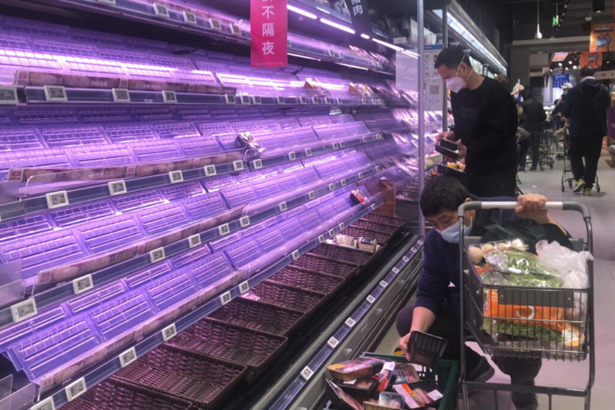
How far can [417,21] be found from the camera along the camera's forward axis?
20.6ft

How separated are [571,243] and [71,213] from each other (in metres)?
2.09

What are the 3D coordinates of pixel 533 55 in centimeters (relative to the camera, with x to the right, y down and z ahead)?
(990, -656, 2573)

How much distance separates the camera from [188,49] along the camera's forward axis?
3.14 meters

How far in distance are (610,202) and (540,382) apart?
6349 mm

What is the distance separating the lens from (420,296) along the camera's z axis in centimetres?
283

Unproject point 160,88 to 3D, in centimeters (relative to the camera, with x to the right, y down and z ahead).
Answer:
(-58, -46, 229)

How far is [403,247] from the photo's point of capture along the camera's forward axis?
5089mm

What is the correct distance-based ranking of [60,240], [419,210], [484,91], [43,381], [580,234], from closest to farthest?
[43,381] → [60,240] → [484,91] → [419,210] → [580,234]

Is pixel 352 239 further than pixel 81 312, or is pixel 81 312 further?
pixel 352 239

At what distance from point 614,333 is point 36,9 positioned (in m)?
3.96

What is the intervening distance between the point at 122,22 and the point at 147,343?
1459mm

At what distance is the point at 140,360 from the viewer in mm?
2598

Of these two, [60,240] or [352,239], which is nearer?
[60,240]

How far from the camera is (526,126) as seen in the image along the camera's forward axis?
1174 cm

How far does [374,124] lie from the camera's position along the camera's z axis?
221 inches

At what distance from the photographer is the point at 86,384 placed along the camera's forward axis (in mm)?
1790

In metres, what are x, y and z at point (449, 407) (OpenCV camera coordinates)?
(0.64, 0.92, 2.64)

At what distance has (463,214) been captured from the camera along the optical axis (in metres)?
2.36

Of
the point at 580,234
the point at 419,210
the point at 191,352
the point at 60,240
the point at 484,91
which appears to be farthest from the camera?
the point at 580,234

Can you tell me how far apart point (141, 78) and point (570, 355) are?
1.94 metres

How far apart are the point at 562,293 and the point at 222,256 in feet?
5.65

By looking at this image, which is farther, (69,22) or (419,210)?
(419,210)
